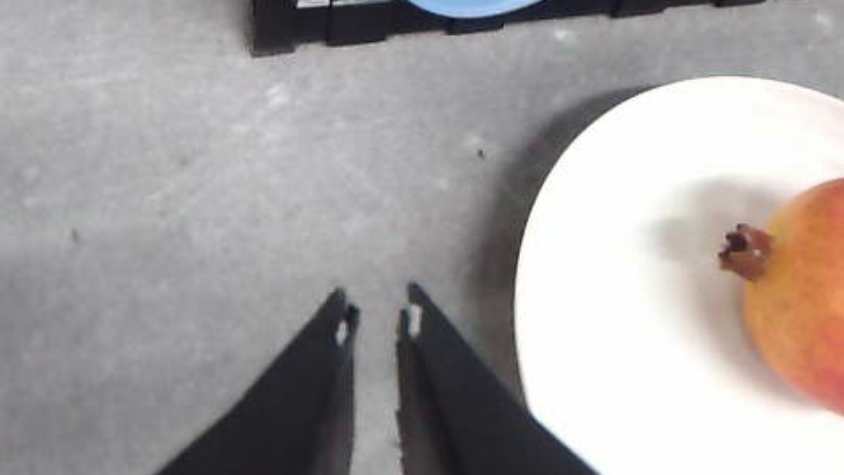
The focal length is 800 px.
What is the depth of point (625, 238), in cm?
29.8
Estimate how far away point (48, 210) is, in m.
0.270
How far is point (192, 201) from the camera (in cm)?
28.1
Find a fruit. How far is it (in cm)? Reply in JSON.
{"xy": [834, 272], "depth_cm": 23.9}
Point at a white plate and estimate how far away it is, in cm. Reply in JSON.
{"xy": [644, 374], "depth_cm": 27.6}
